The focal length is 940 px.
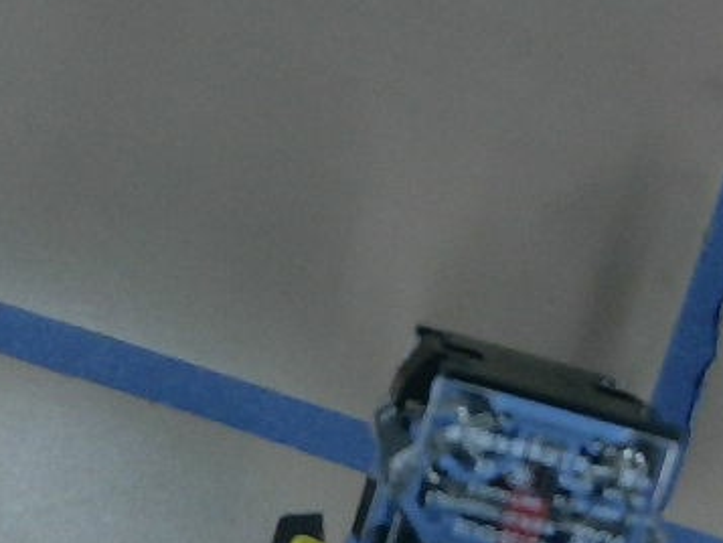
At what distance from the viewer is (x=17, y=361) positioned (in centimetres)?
19.9

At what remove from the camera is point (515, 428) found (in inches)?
4.83

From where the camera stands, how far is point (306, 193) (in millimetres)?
194

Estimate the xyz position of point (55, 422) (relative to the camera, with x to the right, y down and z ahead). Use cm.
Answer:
(-6.4, 3.1, 19.9)

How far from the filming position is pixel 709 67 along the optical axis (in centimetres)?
18.9

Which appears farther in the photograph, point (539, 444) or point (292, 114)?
point (292, 114)

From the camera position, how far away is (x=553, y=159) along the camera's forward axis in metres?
0.191

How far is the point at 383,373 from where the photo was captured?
194 mm

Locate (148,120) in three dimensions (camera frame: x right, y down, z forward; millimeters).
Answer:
(-44, -31, 196)

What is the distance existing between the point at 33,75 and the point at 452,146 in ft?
0.292

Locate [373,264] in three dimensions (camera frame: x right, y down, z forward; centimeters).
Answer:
(0.3, -0.2, 19.4)

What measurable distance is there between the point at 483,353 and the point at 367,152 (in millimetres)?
66

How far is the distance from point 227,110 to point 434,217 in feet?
0.158

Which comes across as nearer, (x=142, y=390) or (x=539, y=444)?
(x=539, y=444)

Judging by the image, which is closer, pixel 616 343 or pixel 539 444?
pixel 539 444

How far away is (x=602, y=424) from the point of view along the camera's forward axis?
0.123 metres

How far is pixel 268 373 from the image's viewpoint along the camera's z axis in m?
0.196

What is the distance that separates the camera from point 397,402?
14.0cm

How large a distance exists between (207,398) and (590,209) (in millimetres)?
88

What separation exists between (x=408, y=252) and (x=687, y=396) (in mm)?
64

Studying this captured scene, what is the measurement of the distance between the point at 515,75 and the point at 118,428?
0.360 feet
